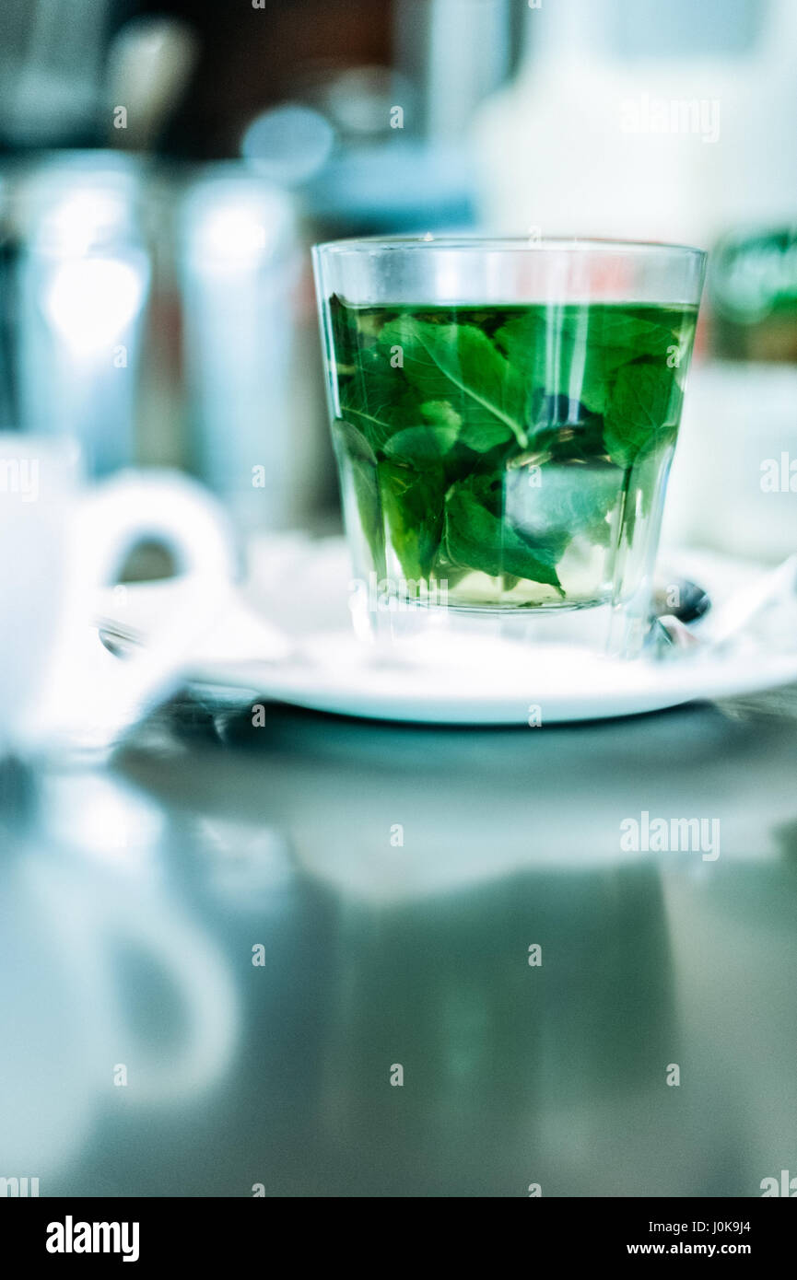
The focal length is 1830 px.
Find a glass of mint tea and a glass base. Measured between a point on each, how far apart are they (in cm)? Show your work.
Glass of mint tea: at (505, 427), depth: about 38.6 cm
Glass base: at (510, 625), depth: about 39.2 cm
Gap in the image plane: about 4.2 cm
Depth gap = 39.2 - 38.6 = 0.6 cm
Straight-line distance = sqrt(gap in the image plane^2 + depth gap^2) = sqrt(4.2^2 + 0.6^2) = 4.2 cm
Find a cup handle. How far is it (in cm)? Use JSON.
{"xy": [98, 564], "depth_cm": 37.9}
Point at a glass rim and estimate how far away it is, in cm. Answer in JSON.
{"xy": [501, 243], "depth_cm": 38.1}
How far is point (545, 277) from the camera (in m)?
0.382
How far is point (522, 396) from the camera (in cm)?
38.5
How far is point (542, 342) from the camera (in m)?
0.384
